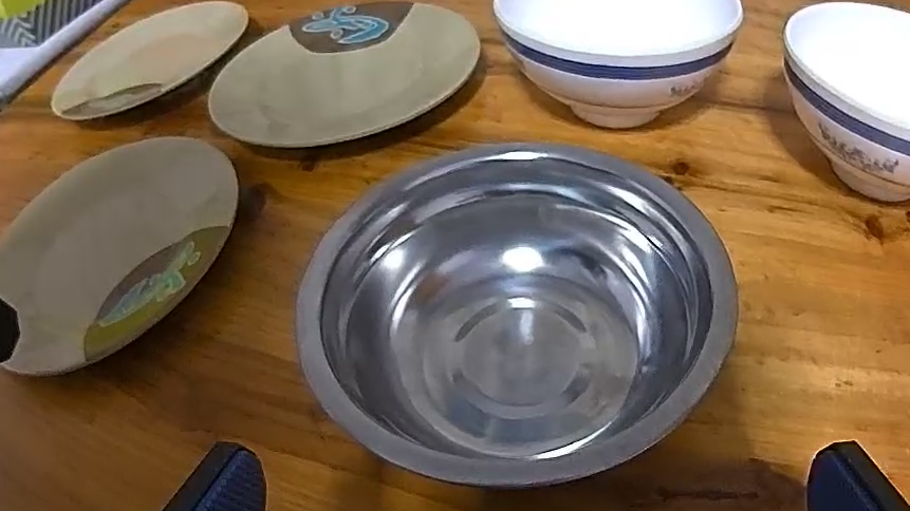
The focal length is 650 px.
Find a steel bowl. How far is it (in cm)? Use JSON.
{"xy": [517, 309], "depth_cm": 22.9}
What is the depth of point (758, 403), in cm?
20.0
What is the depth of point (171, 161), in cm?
29.3
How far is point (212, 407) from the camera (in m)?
0.21
